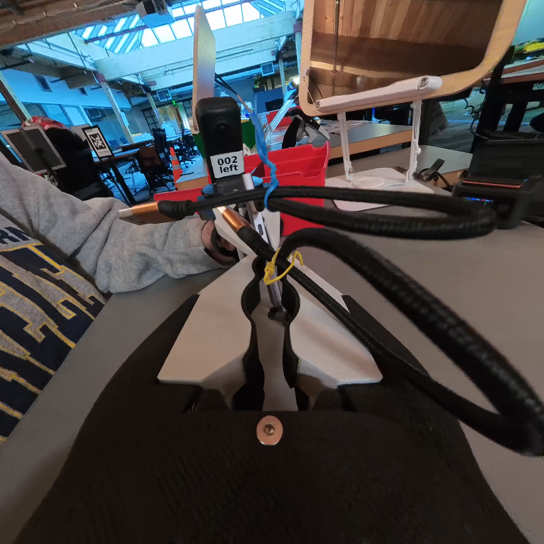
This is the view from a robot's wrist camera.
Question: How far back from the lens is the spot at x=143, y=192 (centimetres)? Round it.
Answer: Maybe 426 centimetres.

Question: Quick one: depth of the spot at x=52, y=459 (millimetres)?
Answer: 173 millimetres or so.

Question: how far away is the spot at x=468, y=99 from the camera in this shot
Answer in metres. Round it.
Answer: 3.22 metres, roughly.

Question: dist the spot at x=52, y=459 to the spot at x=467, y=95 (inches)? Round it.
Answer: It's about 117 inches.

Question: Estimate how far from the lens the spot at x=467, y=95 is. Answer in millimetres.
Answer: 1911 millimetres from the camera.

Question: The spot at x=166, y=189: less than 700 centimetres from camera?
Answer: Yes

